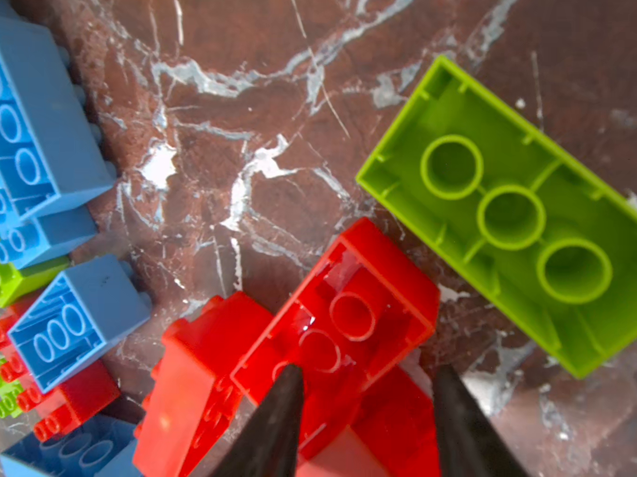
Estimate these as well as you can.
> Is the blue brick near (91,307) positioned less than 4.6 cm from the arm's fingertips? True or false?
False
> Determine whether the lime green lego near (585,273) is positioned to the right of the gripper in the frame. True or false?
True
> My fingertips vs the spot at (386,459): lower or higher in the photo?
Higher
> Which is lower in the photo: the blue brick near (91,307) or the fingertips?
The fingertips
